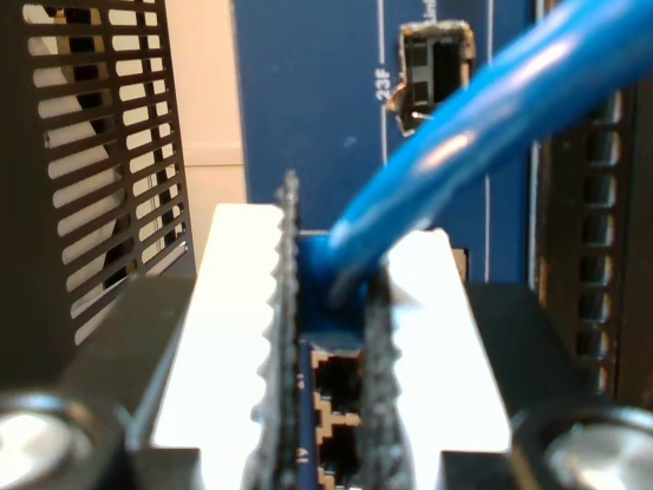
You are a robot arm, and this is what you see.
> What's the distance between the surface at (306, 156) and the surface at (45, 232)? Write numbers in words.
ten inches
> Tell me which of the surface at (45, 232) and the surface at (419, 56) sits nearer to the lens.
the surface at (419, 56)
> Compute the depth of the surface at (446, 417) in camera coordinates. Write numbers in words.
three inches
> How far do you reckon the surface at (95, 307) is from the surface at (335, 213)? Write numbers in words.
twelve inches
